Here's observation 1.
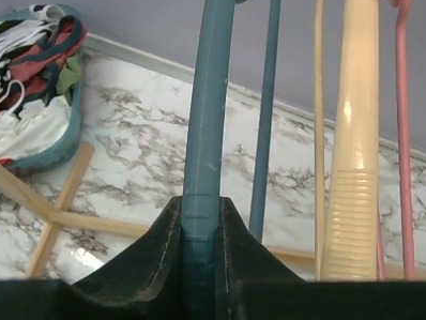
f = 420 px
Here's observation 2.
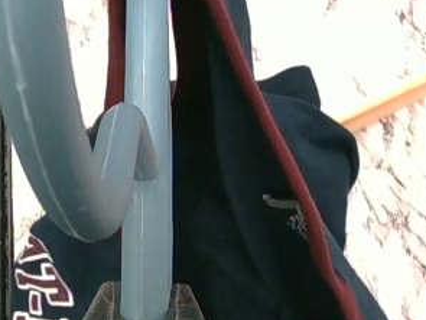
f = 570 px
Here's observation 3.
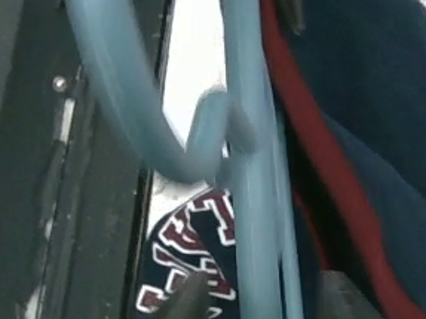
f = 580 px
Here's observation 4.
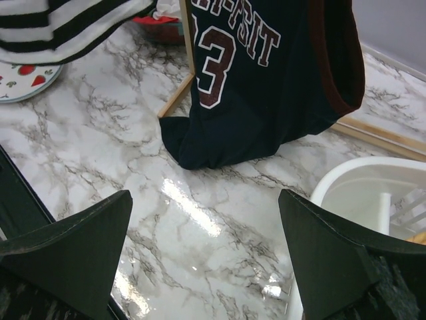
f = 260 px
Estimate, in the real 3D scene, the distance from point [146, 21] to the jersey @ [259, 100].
~320 mm
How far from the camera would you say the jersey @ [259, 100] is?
~394 mm
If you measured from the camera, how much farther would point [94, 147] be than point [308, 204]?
~388 mm
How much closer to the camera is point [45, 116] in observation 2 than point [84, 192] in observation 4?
396 mm
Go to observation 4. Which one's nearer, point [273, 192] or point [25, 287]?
point [25, 287]
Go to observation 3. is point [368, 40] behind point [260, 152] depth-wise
yes
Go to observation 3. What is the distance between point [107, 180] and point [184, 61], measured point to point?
~109 mm
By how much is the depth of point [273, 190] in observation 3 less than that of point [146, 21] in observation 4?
385 mm
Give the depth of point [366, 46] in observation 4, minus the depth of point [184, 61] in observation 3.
140 mm
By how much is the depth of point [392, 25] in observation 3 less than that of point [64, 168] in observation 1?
484 mm
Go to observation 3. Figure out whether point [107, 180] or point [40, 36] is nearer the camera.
point [107, 180]
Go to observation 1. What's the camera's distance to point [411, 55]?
~497 mm
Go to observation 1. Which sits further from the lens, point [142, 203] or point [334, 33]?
point [142, 203]
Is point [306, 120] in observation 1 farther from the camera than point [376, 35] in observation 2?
yes
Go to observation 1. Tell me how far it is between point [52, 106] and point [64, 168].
~107 mm
